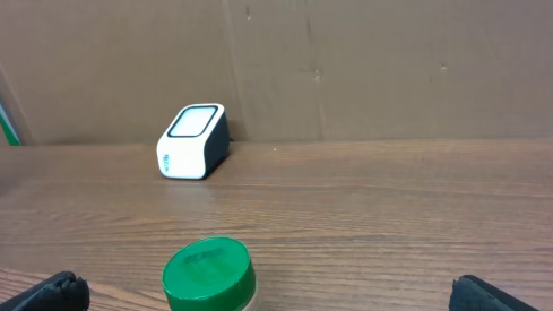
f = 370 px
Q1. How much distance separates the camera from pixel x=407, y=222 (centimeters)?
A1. 40.7

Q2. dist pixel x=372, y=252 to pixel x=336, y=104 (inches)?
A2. 12.1

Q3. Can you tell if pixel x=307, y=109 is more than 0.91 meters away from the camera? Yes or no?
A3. no

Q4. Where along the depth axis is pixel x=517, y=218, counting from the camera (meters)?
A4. 0.384

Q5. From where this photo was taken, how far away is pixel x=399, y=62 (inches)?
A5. 21.9

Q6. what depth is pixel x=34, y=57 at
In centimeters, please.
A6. 80.5

